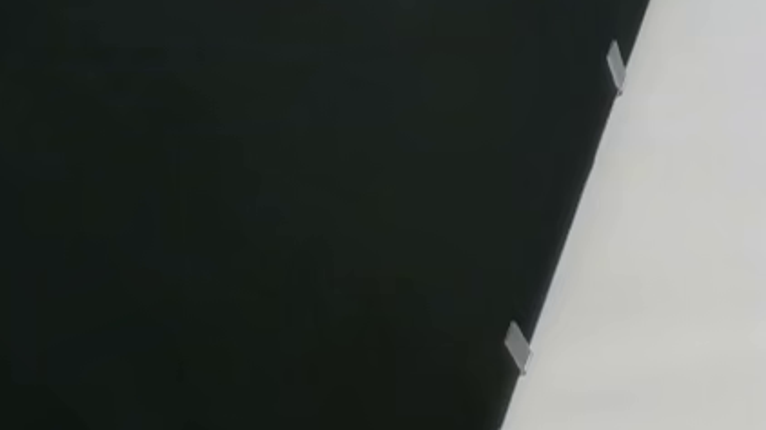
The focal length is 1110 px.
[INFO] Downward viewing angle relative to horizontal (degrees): 30
